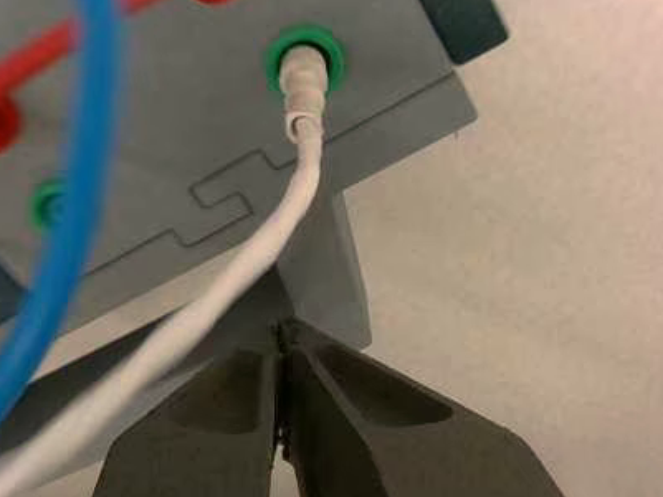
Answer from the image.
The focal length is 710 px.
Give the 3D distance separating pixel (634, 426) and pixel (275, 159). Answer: 22.6 centimetres
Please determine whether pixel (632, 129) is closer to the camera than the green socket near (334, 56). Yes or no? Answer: no
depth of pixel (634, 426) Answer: 29.4 centimetres
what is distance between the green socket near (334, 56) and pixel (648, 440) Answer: 24.4 centimetres
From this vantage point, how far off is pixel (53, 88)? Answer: 11.9 centimetres
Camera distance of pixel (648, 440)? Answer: 29.8 centimetres
